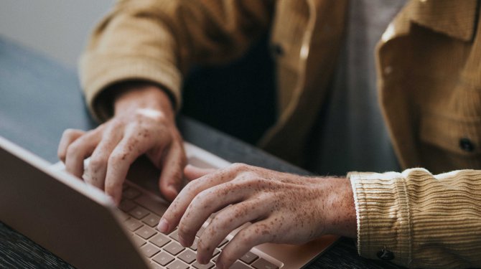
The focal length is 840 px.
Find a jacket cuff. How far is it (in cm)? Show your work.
Pixel: (122, 73)
Edge pixels: (80, 80), (181, 74)
Size in pixels = sqrt((181 - 80)^2 + (80 - 74)^2) = 101 px
Actual size ≈ 12.5 cm
Distance from the camera = focal length * actual size / size in pixels = 840 * 12.5 / 101 = 104.0 cm
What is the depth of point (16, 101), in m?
1.060
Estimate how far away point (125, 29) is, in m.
1.122
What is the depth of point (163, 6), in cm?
114.8
